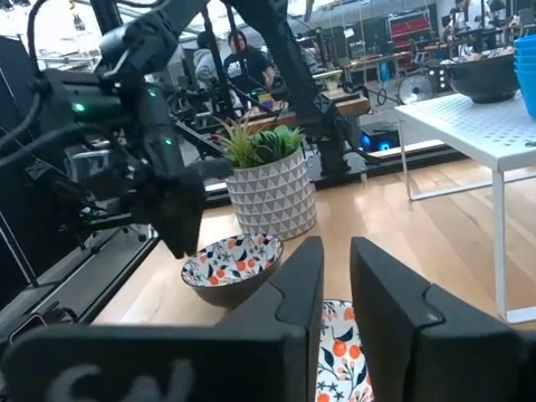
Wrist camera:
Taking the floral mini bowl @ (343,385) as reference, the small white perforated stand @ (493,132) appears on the right side in the photo.
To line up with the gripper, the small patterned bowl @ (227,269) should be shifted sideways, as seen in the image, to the right.
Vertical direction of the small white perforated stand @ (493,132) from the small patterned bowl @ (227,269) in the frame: up
